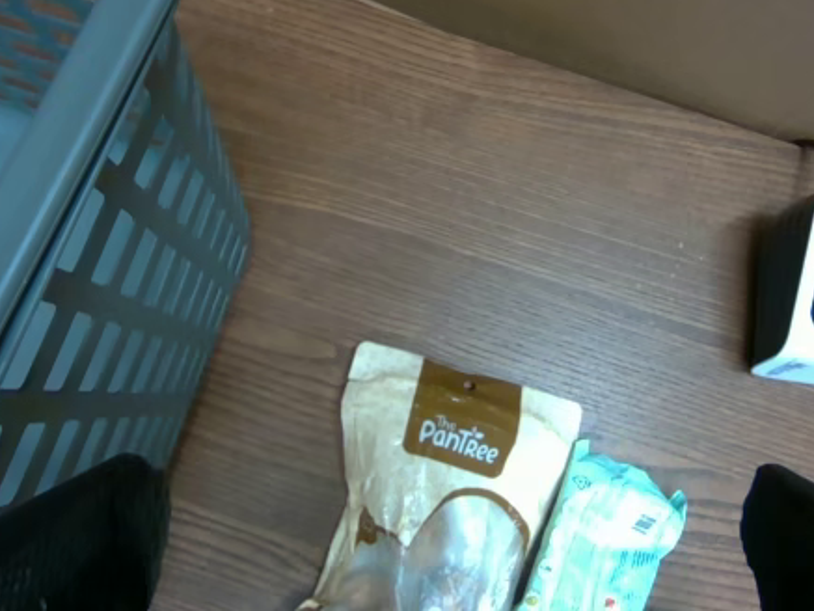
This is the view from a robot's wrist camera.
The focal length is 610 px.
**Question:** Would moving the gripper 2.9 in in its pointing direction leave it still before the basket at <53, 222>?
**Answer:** No

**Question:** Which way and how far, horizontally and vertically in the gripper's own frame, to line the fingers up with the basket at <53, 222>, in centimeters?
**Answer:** Left by 8.8 cm, up by 2.4 cm

